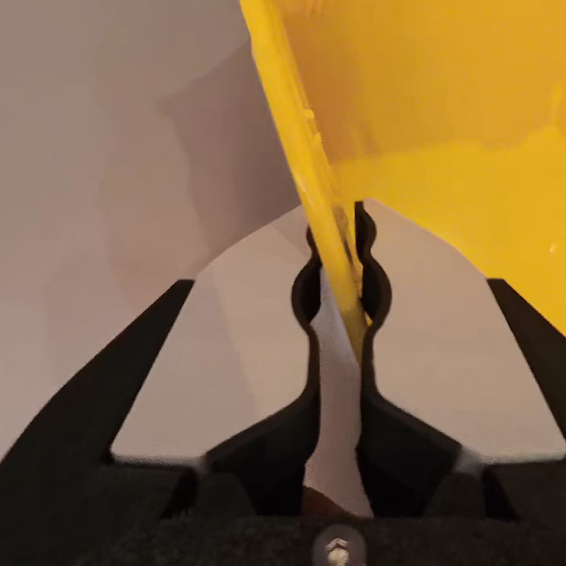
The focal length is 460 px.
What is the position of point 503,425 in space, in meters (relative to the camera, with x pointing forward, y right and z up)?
(0.065, 0.033, -0.020)

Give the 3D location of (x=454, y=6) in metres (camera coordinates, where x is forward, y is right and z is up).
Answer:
(0.160, 0.067, 0.109)

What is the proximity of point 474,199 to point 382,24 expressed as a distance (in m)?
0.083

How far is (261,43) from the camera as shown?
8.6 centimetres

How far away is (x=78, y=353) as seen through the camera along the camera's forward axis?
0.213 m

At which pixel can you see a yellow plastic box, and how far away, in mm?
(538, 61), 168 mm

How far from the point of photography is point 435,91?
0.563 ft

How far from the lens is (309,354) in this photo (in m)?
0.079

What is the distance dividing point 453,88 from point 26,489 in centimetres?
18.1

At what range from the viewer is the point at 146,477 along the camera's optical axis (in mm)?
67

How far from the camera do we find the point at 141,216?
0.634ft

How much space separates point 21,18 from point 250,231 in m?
0.110

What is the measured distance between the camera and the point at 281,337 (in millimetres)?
83

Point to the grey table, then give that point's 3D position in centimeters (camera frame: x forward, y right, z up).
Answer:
(10, 49), at (17.1, -9.5, 8.5)

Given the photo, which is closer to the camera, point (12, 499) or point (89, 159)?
point (12, 499)

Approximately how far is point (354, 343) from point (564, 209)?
143 millimetres

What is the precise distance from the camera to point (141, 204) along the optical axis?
0.628 feet
